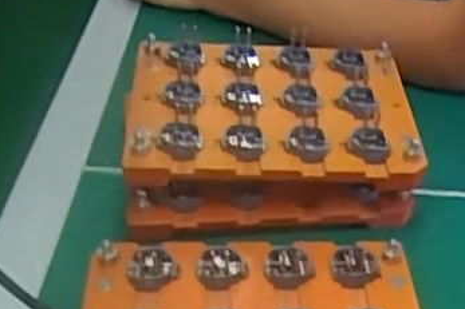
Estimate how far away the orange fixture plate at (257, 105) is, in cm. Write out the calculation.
Edge pixels: (124, 113), (414, 115)
Physical size ≈ 19.8 cm
Size in pixels = √((414 - 124)² + (115 - 113)²) = 290 px
Focal length ≈ 780 px
Distance = focal length × physical size / size in pixels = 780 × 19.8 / 290 = 53.3 cm
